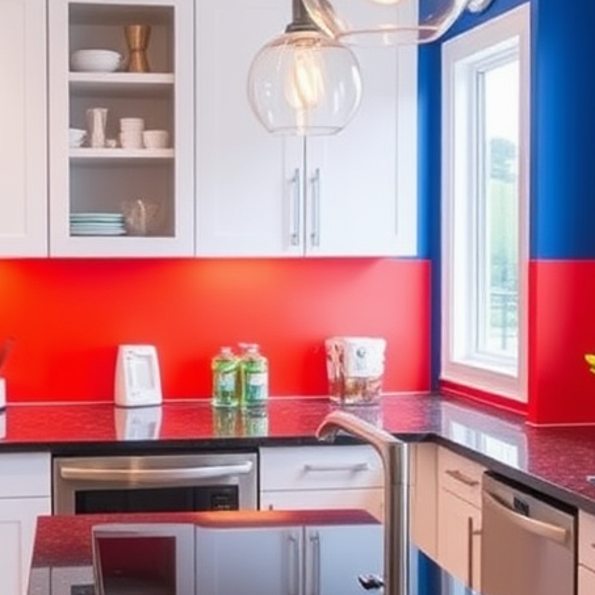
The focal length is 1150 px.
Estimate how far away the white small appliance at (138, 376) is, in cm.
402.7
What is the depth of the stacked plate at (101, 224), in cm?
393.2
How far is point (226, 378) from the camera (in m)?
4.078
